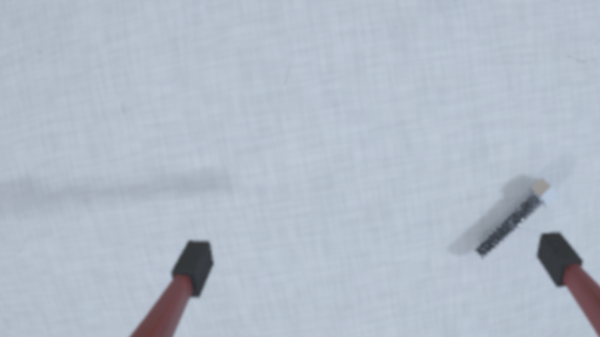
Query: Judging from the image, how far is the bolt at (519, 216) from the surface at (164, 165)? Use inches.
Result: The distance is about 6.4 inches.
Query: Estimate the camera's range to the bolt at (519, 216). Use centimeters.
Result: Roughly 19.9 centimeters from the viewpoint.
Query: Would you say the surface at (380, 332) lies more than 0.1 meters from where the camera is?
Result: Yes.
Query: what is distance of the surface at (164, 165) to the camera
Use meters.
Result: Around 0.203 meters.
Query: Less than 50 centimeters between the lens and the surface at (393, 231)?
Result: Yes.
